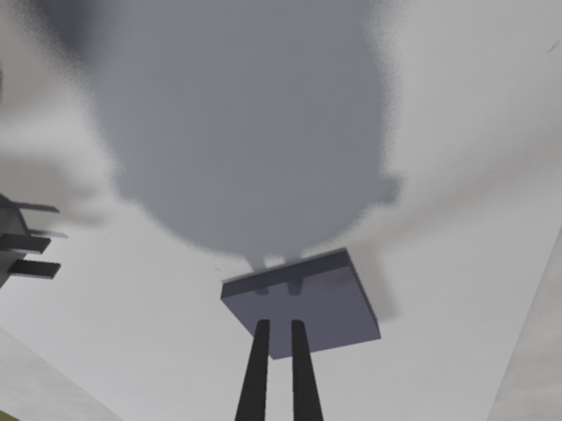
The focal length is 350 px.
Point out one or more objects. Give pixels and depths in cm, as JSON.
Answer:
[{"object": "tile", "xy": [308, 300], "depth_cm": 14.2}]

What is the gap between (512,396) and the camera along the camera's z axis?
218 millimetres

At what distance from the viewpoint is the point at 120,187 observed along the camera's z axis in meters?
0.117

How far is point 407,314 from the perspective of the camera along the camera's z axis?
0.530ft

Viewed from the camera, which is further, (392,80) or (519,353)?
(519,353)

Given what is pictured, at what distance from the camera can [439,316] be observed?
0.532ft

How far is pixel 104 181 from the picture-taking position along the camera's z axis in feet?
0.378

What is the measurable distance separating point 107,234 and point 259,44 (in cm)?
8.9

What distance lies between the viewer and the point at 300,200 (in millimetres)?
120

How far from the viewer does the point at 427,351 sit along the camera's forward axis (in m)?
0.182

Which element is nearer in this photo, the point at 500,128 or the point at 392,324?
the point at 500,128

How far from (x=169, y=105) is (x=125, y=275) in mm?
81

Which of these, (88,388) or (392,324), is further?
(88,388)

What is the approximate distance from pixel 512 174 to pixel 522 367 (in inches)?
5.57

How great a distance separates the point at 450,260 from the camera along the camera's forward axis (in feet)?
0.452

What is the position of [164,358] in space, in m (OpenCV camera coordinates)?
(-0.063, 0.080, 0.190)

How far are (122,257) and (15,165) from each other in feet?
0.158

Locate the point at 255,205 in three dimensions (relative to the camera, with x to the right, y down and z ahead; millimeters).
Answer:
(-9, -2, 121)
